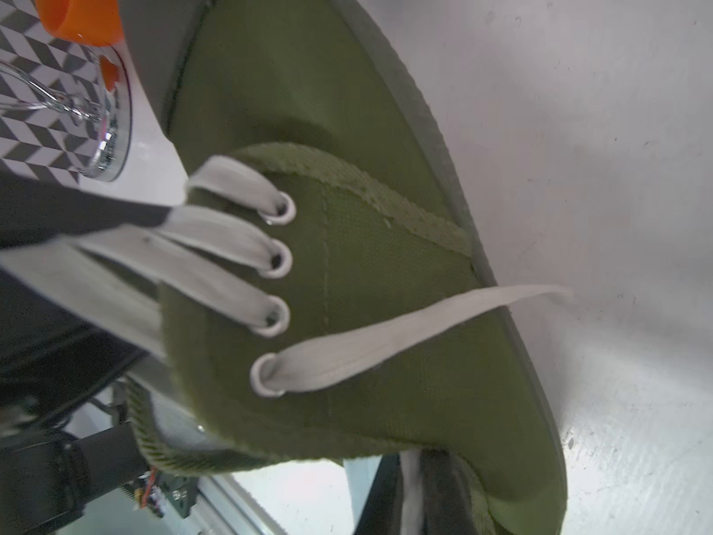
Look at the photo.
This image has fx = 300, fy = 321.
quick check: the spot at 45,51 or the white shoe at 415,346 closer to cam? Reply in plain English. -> I don't see a white shoe.
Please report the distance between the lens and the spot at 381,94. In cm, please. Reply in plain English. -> The distance between the lens and the spot at 381,94 is 8.5cm.
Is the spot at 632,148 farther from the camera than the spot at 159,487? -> no
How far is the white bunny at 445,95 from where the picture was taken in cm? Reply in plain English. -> I can't find the white bunny in this picture.
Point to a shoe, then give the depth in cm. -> 387,116, 8.6cm
